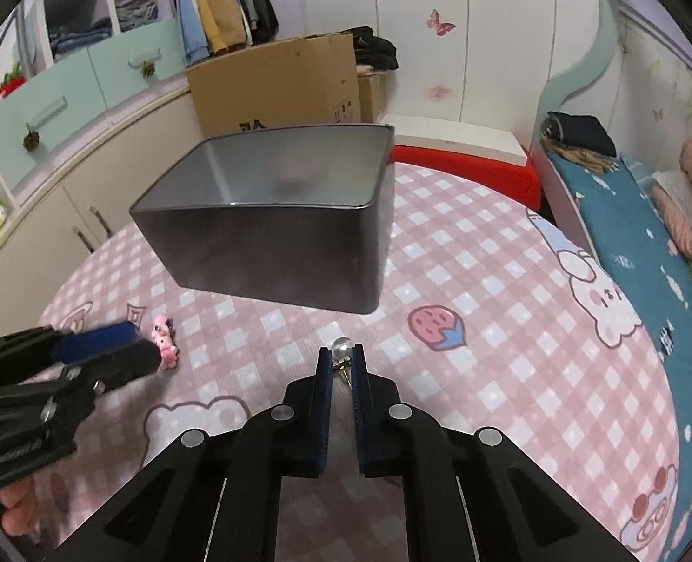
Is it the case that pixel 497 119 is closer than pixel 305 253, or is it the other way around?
pixel 305 253

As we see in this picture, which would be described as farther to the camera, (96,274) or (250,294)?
(96,274)

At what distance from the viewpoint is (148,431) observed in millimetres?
114

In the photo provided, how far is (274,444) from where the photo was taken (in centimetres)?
6.6

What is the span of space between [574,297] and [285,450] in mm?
186

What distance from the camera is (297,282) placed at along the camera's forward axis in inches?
5.64

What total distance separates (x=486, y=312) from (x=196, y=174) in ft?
0.711

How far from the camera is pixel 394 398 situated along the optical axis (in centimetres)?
8.7

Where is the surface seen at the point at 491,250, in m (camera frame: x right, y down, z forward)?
(0.097, -0.021, 0.175)

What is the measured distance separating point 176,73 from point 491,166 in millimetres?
1219

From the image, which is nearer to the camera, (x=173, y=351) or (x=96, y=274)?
(x=173, y=351)

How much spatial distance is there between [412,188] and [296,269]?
139 millimetres

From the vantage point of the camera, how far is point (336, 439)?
0.368 ft

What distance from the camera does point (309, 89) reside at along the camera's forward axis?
0.608 meters

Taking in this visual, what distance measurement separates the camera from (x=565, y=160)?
84.1 centimetres

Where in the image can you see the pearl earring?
(343, 348)

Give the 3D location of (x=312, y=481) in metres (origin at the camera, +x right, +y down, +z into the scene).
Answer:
(-0.014, 0.085, 0.100)

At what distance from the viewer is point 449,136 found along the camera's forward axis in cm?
102.8
